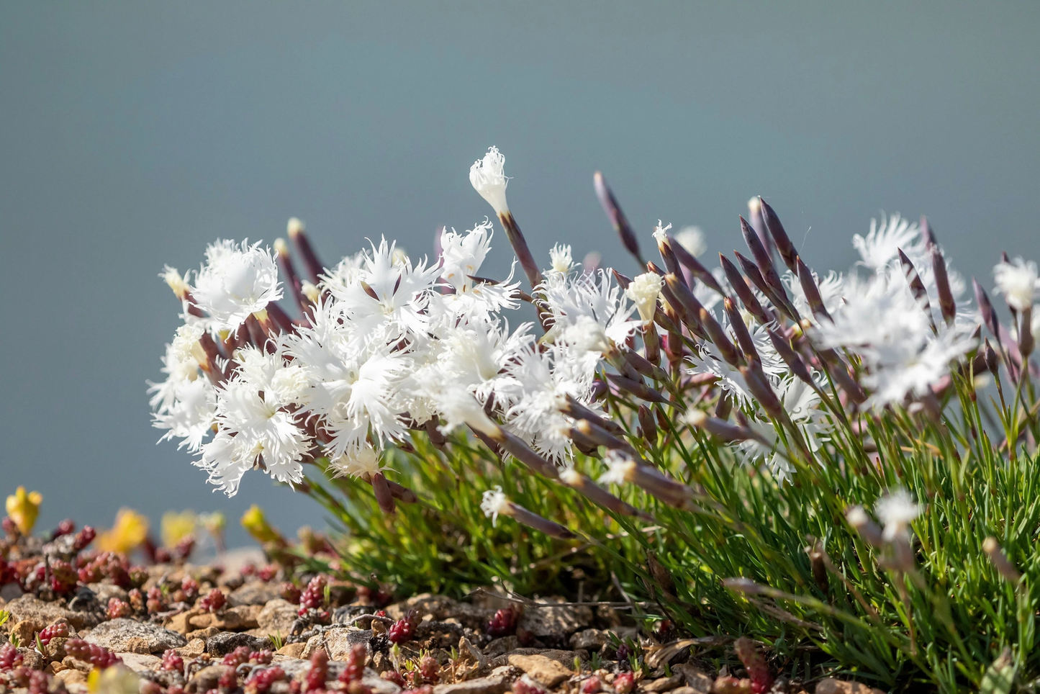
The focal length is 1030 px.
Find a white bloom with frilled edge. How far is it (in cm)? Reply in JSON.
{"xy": [236, 282], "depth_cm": 29.0}
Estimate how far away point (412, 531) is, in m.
0.357
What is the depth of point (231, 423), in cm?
27.1
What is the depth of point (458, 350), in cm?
25.9
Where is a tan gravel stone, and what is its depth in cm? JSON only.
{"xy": [542, 668], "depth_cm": 27.2}
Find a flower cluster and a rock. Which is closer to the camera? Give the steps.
Flower cluster: at (556, 360), depth ~ 25.9 cm
Rock: at (134, 637), depth ~ 30.2 cm
Compare the depths: 25.9 < 30.2
Closer: flower cluster
